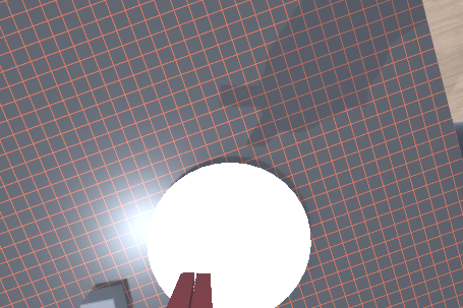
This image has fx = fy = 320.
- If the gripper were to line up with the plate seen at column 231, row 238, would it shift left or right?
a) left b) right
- b) right
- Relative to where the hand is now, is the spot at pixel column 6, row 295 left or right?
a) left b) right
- a) left
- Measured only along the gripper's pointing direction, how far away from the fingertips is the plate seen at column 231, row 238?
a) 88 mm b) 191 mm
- b) 191 mm
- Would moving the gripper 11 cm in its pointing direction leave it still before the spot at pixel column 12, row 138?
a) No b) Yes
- b) Yes
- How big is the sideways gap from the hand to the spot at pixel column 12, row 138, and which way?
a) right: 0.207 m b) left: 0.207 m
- b) left: 0.207 m
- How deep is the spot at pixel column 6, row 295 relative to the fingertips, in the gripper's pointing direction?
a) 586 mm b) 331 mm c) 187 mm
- c) 187 mm
